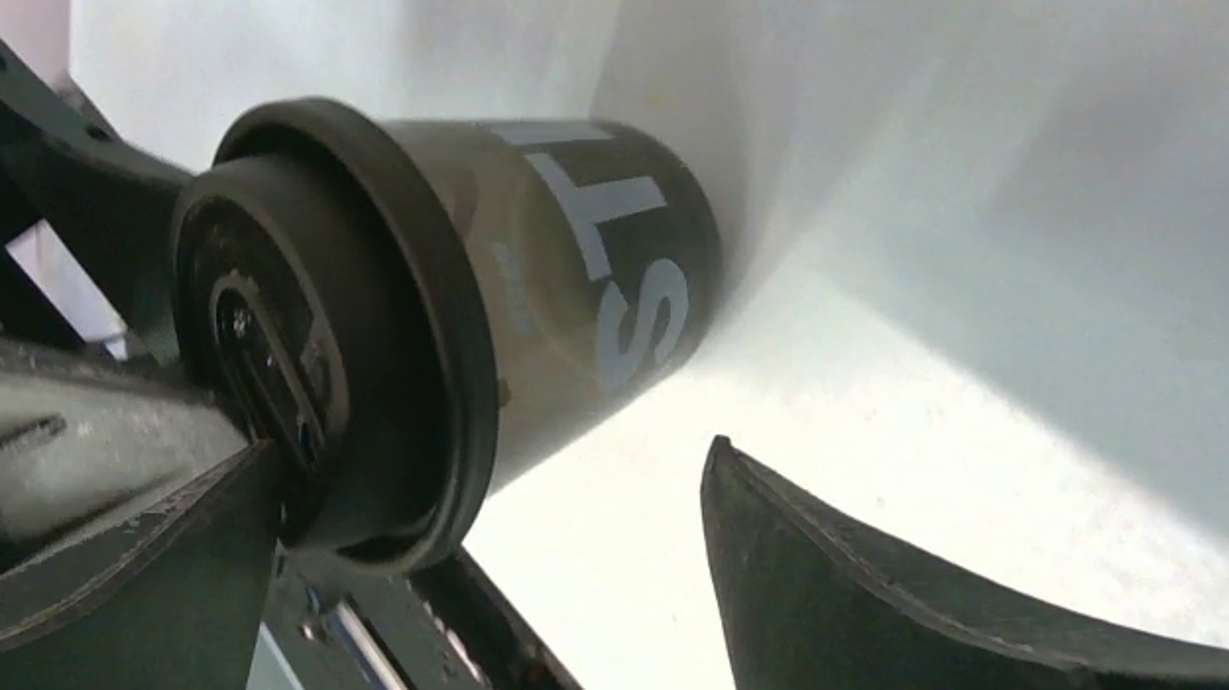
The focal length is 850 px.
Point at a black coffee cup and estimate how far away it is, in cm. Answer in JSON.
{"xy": [447, 274], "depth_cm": 13.6}
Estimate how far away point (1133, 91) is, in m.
0.140
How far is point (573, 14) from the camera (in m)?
0.227
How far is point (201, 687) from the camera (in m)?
0.109
